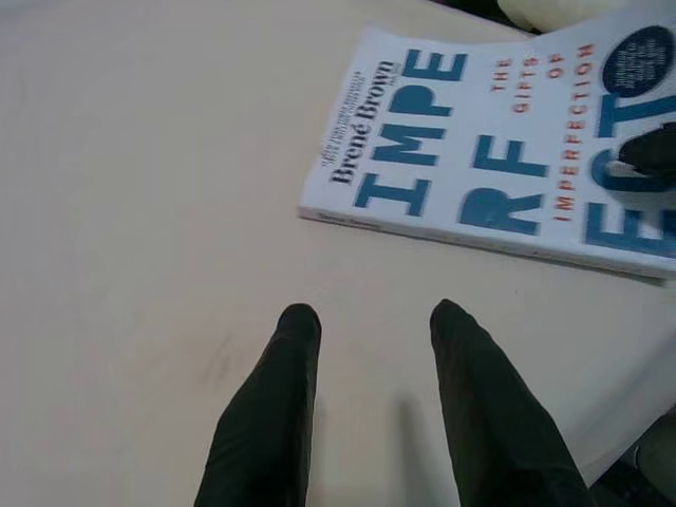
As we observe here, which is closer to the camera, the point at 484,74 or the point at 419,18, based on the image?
the point at 484,74

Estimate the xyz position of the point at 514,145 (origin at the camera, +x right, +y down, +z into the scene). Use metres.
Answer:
(0.095, -0.058, 0.233)

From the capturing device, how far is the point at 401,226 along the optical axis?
0.753 ft

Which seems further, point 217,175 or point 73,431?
point 217,175

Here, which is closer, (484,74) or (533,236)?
(533,236)

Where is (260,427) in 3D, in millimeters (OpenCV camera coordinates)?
(-12, 26, 64)

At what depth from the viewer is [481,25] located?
34.4cm

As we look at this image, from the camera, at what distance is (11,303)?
25.1cm

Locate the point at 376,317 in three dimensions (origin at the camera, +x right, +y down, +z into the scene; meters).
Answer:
(0.017, 0.031, 0.204)

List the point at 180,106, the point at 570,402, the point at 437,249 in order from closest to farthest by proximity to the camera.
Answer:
1. the point at 570,402
2. the point at 437,249
3. the point at 180,106

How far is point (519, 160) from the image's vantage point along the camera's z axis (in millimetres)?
228

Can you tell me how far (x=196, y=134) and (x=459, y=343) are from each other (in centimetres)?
29.8

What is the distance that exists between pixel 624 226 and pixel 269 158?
0.690 ft

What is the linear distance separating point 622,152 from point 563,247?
0.167 feet

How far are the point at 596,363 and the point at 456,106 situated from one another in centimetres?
16.0

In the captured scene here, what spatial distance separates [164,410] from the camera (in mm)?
193

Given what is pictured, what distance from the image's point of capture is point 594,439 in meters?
0.17

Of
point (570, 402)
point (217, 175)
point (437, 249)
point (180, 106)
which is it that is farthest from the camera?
point (180, 106)

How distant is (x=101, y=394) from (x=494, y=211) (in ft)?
0.70

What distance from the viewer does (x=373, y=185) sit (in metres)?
0.24

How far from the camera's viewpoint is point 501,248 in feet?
0.70

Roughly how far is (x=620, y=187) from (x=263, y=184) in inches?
7.82

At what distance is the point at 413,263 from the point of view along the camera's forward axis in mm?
219
